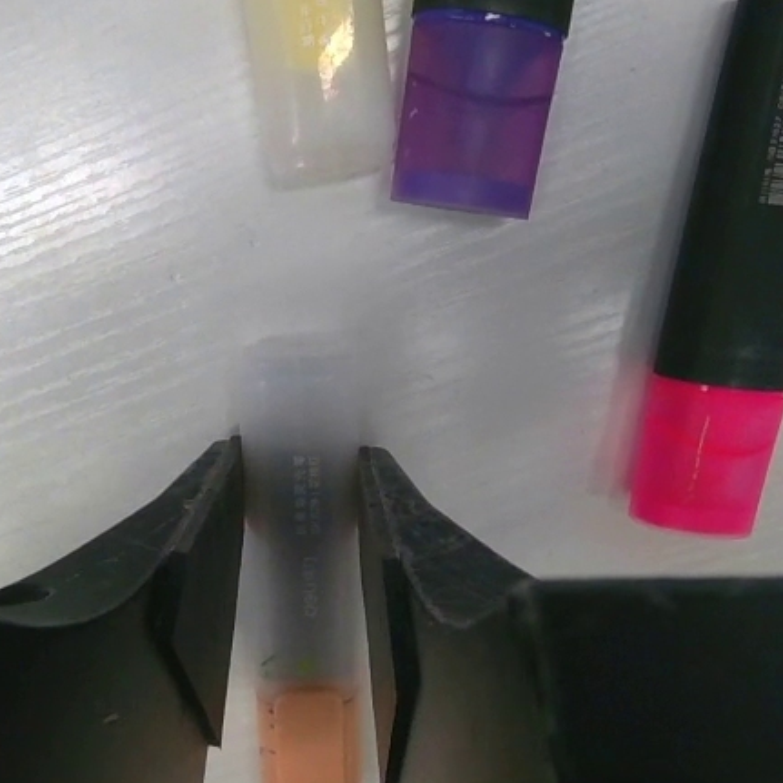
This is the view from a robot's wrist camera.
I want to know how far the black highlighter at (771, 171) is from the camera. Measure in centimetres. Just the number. 12.7
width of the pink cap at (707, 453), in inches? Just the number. 1.1
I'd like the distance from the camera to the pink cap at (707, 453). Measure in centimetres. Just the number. 14.0
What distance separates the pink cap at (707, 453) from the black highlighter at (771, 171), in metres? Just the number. 0.054
